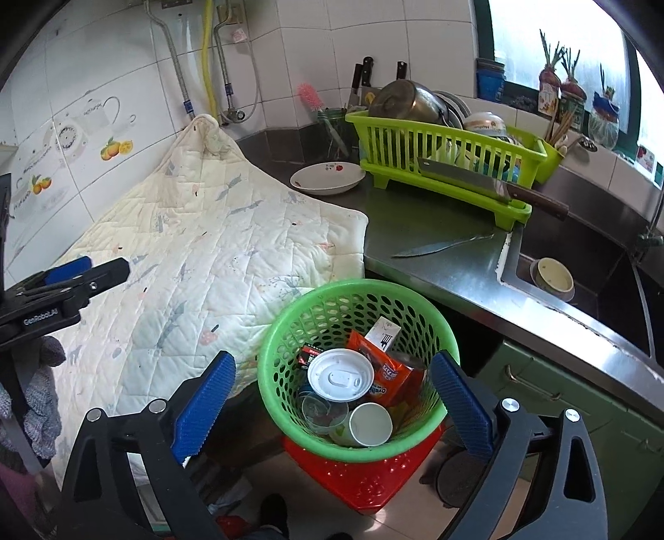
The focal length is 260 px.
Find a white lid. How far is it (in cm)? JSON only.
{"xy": [340, 374], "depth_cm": 36.2}
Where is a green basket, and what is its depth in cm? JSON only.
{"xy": [294, 325], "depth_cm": 39.3}
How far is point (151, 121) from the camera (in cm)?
46.6
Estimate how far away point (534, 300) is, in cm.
29.8
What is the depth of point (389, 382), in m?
0.34
